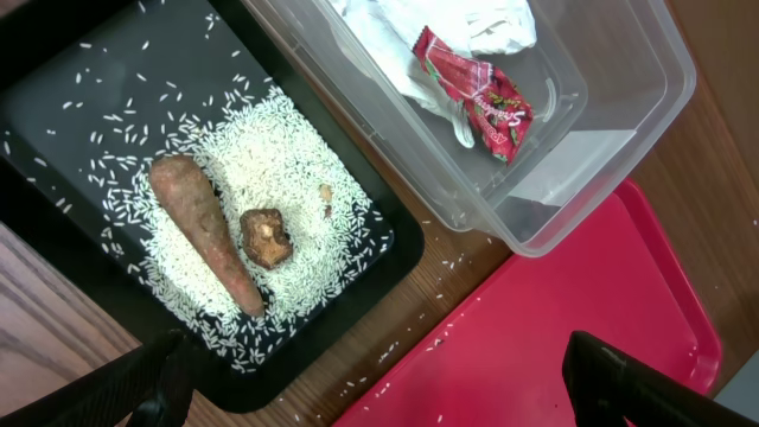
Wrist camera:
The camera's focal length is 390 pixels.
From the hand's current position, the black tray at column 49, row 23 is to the left.
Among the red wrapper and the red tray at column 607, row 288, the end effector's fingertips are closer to the red wrapper.
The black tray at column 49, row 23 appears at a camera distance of 22.1 centimetres.
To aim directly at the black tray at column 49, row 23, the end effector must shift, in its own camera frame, up.
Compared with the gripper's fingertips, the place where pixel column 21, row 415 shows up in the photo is lower.
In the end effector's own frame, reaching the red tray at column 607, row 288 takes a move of 23.4 centimetres to the right, 16.9 centimetres down and 24.9 centimetres forward.
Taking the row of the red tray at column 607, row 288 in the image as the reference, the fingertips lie below it.
